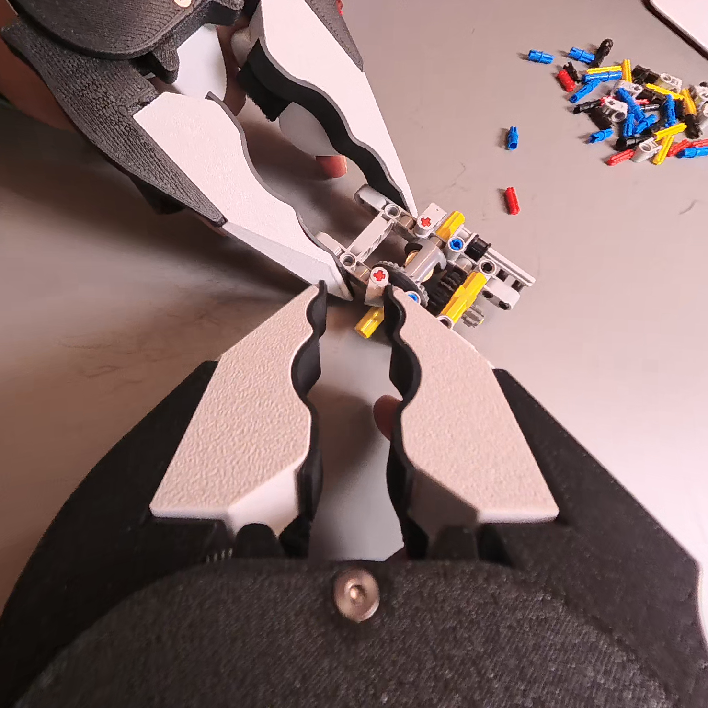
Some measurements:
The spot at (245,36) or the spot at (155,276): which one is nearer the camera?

The spot at (245,36)

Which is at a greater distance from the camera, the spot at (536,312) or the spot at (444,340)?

The spot at (536,312)

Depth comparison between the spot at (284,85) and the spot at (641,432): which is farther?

The spot at (641,432)

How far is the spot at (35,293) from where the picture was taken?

175 millimetres

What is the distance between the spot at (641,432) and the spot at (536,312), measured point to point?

66 millimetres

